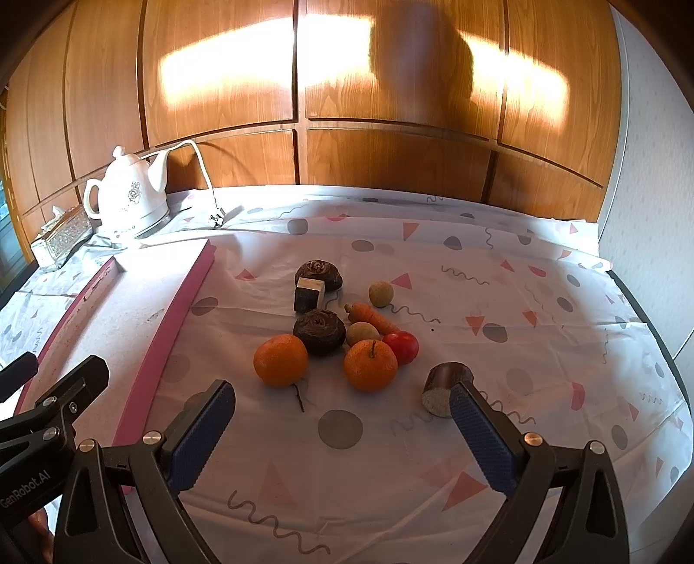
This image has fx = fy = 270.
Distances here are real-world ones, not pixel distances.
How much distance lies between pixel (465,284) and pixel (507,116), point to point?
I get 390 mm.
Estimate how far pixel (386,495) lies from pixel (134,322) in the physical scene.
approx 292 mm
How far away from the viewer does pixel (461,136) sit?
I'd estimate 404 mm.
